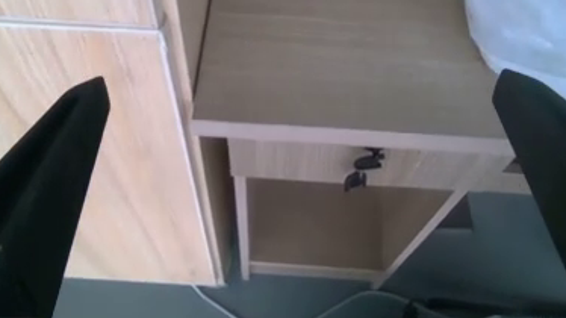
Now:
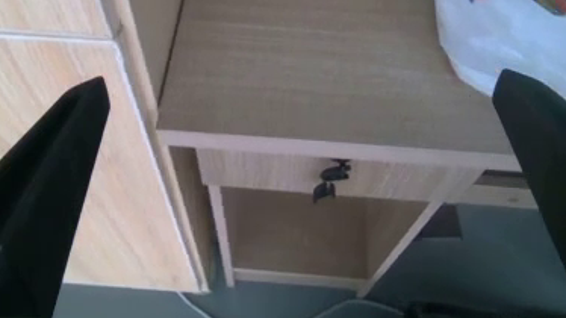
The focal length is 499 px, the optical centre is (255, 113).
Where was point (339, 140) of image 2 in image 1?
[369, 128]
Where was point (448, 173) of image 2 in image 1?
[477, 161]
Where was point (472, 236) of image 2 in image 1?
[484, 228]
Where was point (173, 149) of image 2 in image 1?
[203, 139]
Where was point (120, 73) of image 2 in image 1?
[162, 63]
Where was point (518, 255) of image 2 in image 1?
[530, 245]
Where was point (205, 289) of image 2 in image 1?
[220, 283]
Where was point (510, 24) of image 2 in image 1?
[545, 13]
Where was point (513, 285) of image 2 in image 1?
[526, 275]
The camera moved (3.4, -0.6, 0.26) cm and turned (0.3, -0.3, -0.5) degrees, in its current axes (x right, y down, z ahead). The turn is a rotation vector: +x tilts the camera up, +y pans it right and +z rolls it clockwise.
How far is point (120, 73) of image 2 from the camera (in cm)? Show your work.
Match in image 1: (162, 63)
Lens distortion: small
Corrected for the turn = (162, 63) rotated by (-0.3, 0.3, 0.5) degrees = (165, 65)
Disparity in x = 165 - 120 = 45 px
Pixels from centre = 165 - 255 = -90 px
Depth = (focal length * move right - pixels from centre * move ahead) / disparity = (499 * 3.4 - (-90) * 0.26) / 45 = (1696.6 - (-23.4)) / 45 = 1720 / 45 = 38.2 cm
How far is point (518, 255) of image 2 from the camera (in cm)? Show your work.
Match in image 1: (530, 245)
Lens distortion: small
Corrected for the turn = (530, 245) rotated by (-0.3, 0.3, 0.5) degrees = (533, 251)
Disparity in x = 533 - 518 = 15 px
Pixels from centre = 533 - 255 = 278 px
Depth = (focal length * move right - pixels from centre * move ahead) / disparity = (499 * 3.4 - 278 * 0.26) / 15 = (1696.6 - 72.28) / 15 = 1624.32 / 15 = 108.3 cm
